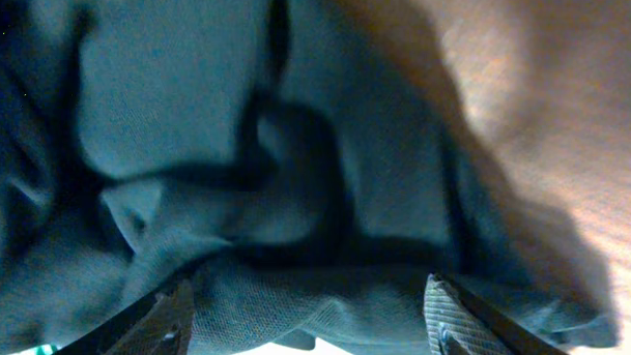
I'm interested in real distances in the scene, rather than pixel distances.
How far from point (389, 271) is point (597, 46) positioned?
89 mm

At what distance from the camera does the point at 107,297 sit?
143 mm

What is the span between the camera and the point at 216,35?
11.1cm

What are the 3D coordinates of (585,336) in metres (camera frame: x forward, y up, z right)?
(0.131, -0.061, 0.104)

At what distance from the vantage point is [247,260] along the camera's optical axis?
0.385 feet

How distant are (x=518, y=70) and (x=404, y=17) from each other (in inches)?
1.48

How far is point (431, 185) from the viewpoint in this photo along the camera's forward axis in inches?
4.60

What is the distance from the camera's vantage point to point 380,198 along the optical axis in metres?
0.12

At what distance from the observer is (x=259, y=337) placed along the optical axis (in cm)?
10.5

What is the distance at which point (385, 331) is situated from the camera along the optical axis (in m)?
0.11

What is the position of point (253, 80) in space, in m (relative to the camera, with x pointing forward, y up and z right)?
(0.116, 0.034, -0.022)

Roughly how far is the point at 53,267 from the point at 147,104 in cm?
8.5

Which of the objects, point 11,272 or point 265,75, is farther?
point 11,272

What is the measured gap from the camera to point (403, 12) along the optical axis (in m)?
0.10

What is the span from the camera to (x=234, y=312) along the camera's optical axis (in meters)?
0.10

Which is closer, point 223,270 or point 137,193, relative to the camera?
point 223,270

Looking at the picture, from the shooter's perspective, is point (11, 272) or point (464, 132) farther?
point (11, 272)

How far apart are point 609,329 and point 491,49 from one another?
115 mm

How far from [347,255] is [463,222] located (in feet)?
0.14

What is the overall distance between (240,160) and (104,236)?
7.6cm

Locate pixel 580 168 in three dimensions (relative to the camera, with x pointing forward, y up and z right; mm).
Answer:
(107, 3, 83)
